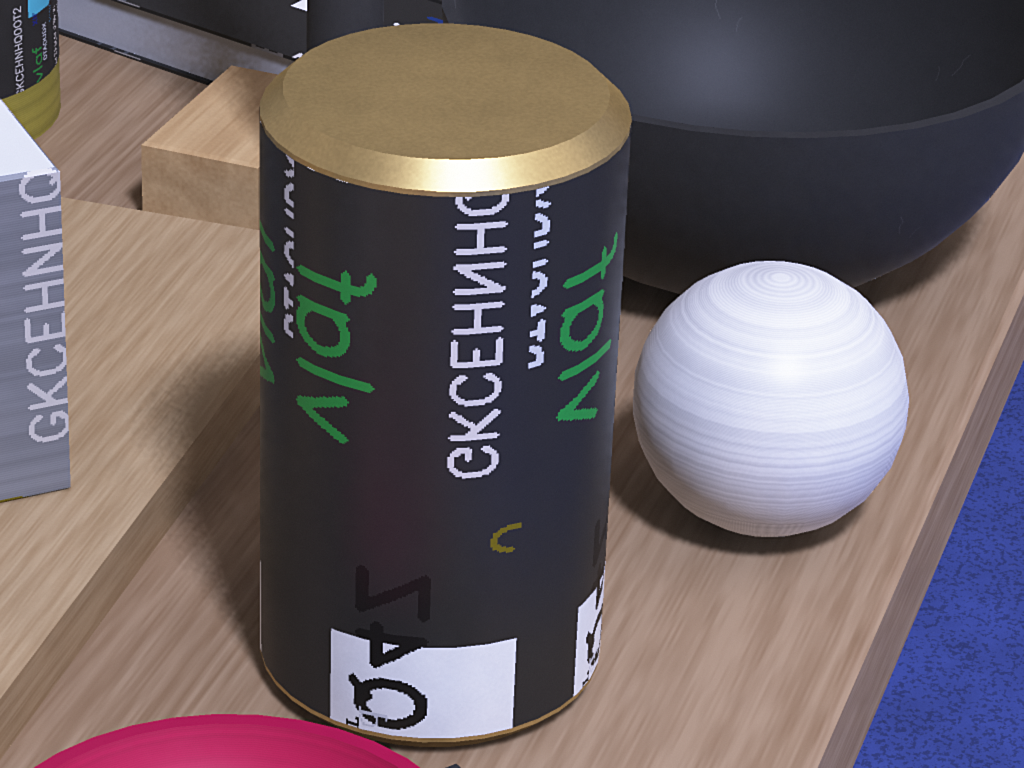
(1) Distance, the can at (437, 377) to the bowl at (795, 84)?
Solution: Roughly 28.9 centimetres
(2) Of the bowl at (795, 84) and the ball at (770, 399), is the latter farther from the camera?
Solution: Nope
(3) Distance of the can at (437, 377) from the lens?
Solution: Roughly 57.6 centimetres
